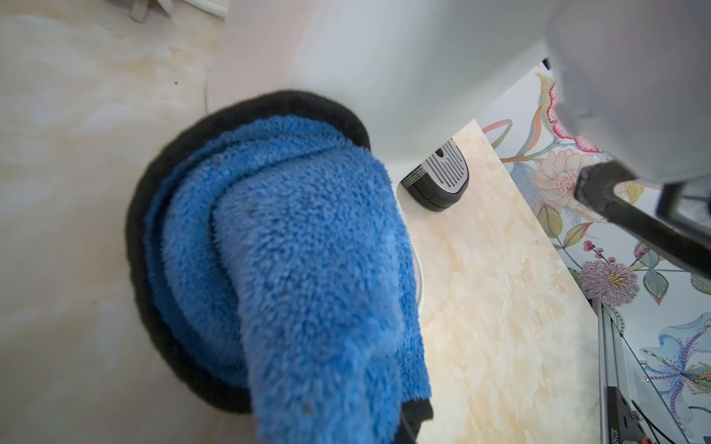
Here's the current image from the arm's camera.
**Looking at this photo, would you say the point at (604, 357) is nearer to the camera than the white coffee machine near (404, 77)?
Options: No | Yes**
No

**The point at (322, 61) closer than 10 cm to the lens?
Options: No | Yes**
Yes

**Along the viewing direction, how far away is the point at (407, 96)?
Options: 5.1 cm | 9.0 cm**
9.0 cm

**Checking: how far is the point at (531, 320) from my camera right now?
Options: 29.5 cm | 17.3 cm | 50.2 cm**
29.5 cm

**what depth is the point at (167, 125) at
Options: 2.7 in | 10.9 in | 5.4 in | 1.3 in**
5.4 in

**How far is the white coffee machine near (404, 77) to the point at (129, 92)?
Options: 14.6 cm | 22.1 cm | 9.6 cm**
14.6 cm

